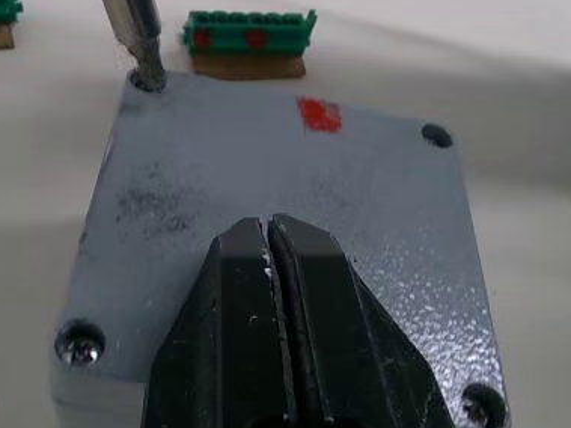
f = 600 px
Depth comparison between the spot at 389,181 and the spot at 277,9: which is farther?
spot at 277,9
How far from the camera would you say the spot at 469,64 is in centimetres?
23
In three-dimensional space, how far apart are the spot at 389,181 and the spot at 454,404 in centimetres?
5
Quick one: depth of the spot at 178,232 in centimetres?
10
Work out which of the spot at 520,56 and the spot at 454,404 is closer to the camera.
spot at 454,404
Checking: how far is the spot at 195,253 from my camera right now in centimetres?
10
